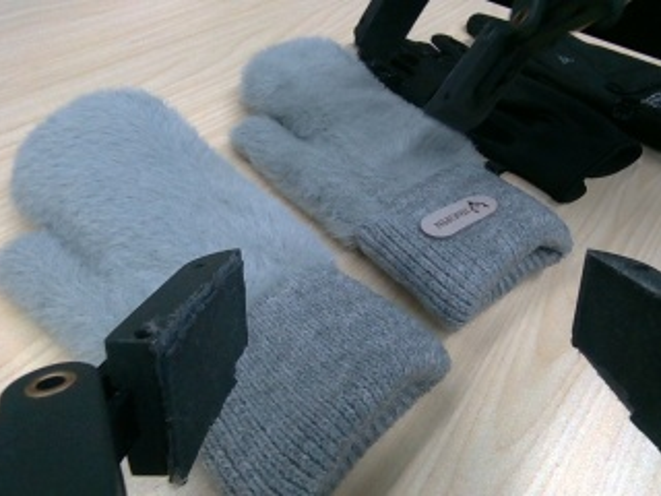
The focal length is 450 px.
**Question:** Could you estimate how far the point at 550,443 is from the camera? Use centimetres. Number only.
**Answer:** 15.5

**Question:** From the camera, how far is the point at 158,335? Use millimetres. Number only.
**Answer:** 68

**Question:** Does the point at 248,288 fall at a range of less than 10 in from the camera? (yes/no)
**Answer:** yes

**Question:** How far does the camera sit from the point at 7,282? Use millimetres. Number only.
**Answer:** 190

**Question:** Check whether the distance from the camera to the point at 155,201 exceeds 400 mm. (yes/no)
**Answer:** no

